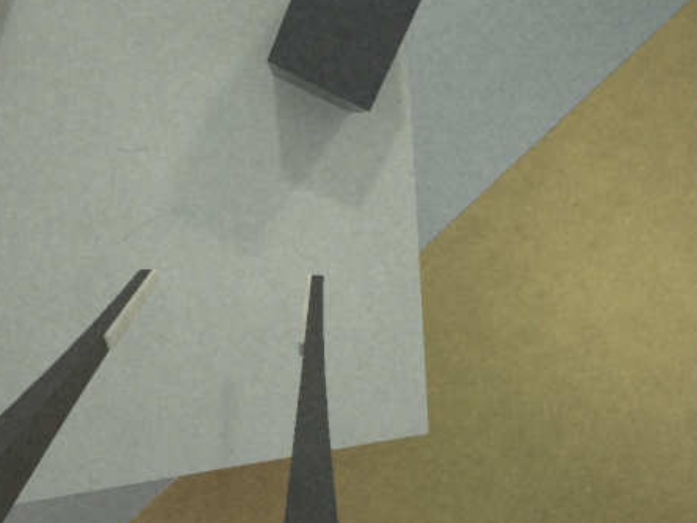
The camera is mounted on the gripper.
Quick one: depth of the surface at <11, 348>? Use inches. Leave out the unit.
8.9
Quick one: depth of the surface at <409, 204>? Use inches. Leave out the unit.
9.1
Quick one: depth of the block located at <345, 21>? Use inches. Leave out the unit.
5.7
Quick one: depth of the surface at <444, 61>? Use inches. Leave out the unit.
8.2
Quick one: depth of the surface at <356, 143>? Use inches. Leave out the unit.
8.4
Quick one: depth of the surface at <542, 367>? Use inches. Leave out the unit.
42.9
